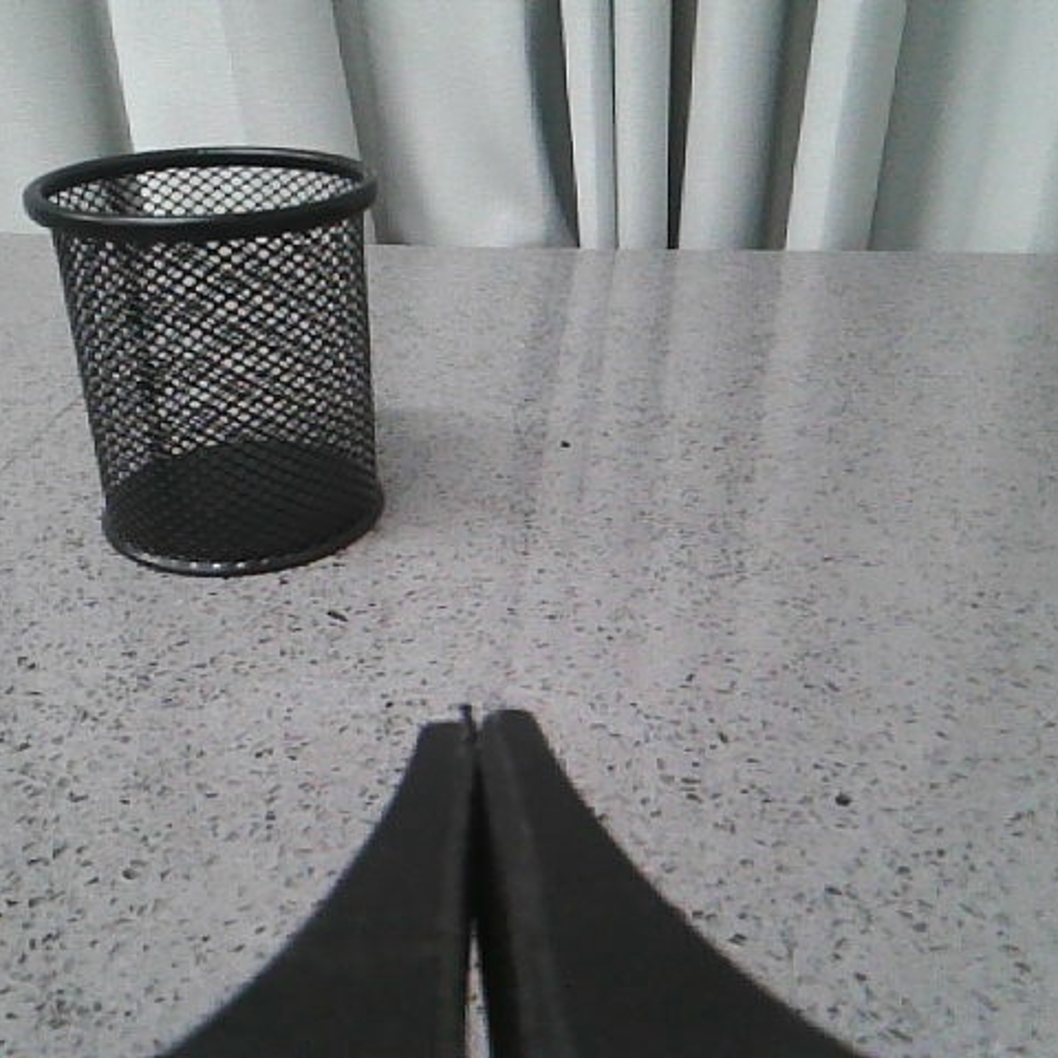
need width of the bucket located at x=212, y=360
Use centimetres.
7.5 centimetres
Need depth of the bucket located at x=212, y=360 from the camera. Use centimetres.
26.5 centimetres
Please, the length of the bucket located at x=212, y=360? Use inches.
5.0 inches
